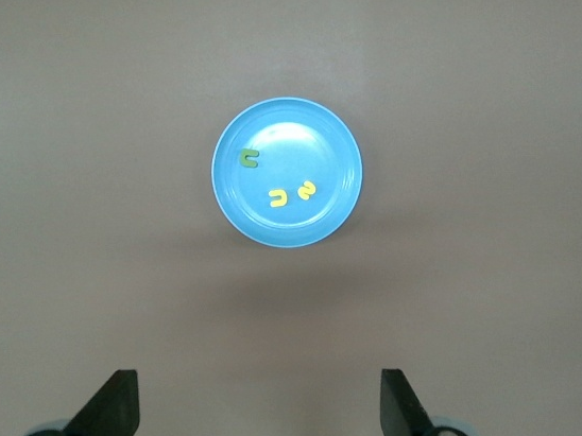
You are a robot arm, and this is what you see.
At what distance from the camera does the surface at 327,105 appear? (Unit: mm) 545 millimeters, roughly.
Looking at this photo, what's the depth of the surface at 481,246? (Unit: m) It's about 0.580 meters away.
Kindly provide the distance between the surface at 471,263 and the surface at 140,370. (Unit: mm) It comes to 512 millimeters.
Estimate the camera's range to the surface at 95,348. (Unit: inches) It's about 24.0 inches away.
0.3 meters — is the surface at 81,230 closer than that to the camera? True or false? False.
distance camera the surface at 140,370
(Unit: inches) Somewhere near 24.2 inches.
